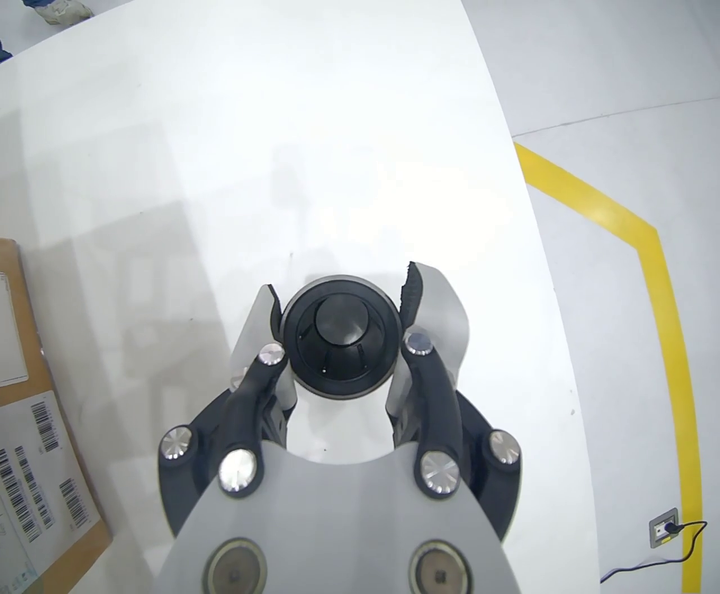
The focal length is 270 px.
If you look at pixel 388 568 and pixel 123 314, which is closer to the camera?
pixel 388 568

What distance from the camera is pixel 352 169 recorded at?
0.176m

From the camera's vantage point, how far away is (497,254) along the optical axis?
0.177 metres

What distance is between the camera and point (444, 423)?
2.59 inches

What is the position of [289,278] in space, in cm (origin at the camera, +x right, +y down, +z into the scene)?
(-4.0, -0.5, 17.7)

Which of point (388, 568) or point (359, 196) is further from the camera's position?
point (359, 196)

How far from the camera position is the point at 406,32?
0.174 metres

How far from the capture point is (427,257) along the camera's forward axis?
0.579 ft

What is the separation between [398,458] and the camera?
6.1 centimetres

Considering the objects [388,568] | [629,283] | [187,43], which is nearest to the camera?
[388,568]

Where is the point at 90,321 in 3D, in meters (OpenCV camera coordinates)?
(-0.179, 0.025, 0.177)

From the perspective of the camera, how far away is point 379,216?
17.7 cm

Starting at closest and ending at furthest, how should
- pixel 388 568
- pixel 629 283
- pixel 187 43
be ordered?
pixel 388 568, pixel 187 43, pixel 629 283

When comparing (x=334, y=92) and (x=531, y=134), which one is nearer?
(x=334, y=92)

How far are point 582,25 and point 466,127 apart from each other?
1279 mm

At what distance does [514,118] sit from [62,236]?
104.9 cm

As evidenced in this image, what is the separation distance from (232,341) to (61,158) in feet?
0.595

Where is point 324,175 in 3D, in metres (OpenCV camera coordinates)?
(-0.017, -0.073, 0.177)

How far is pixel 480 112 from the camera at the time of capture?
17.6 cm

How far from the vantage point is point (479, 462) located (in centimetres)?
6.6

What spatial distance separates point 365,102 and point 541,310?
186 millimetres

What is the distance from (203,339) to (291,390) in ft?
0.383

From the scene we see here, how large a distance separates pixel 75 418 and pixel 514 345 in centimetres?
31.4
